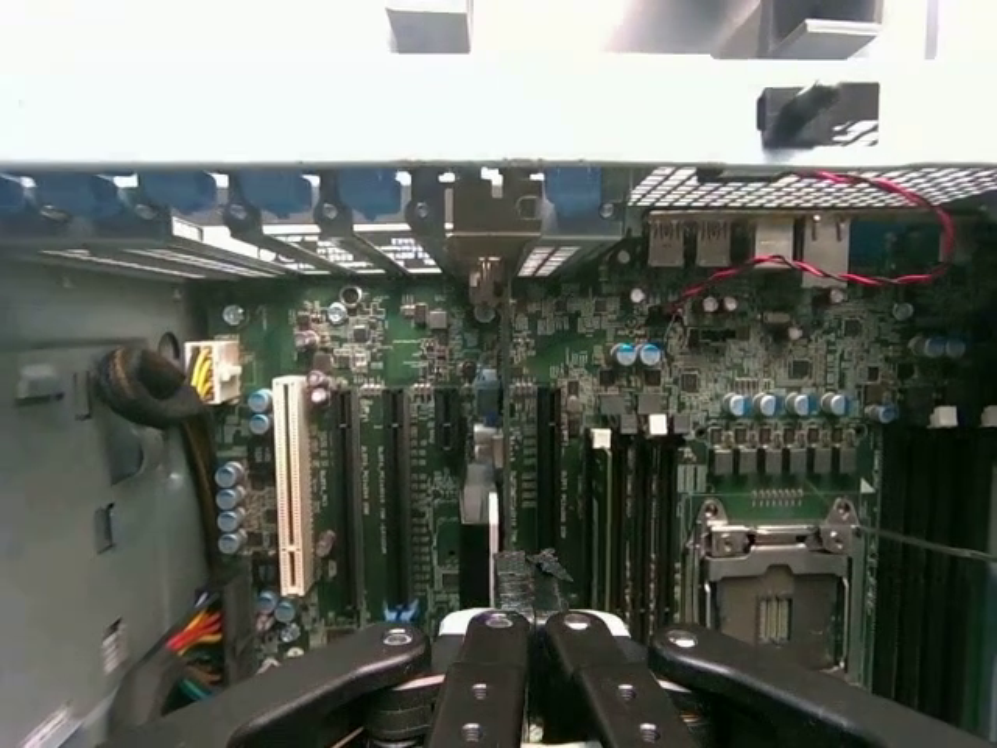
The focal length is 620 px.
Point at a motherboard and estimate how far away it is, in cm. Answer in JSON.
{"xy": [670, 444], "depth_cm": 24.2}
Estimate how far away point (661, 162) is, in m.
0.096
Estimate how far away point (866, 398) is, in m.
0.251
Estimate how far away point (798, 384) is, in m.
0.250
